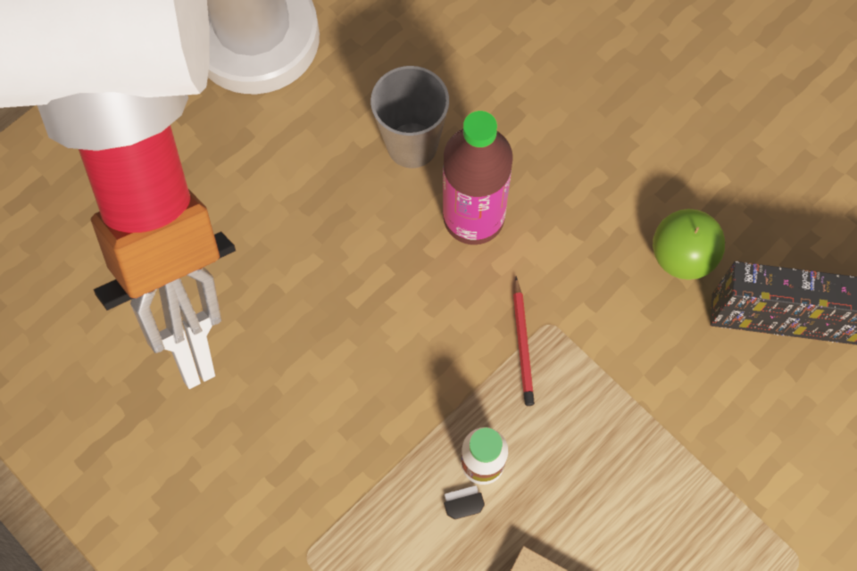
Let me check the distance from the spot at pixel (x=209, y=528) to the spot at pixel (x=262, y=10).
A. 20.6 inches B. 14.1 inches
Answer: A
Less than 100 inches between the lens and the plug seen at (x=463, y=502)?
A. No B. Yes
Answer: B
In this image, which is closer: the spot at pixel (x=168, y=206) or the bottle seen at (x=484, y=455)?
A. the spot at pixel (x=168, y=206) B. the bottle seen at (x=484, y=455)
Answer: A
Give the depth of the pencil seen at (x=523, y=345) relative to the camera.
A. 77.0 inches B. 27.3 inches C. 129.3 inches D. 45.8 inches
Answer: D
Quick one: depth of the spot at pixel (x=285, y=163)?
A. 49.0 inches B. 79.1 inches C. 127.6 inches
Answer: A
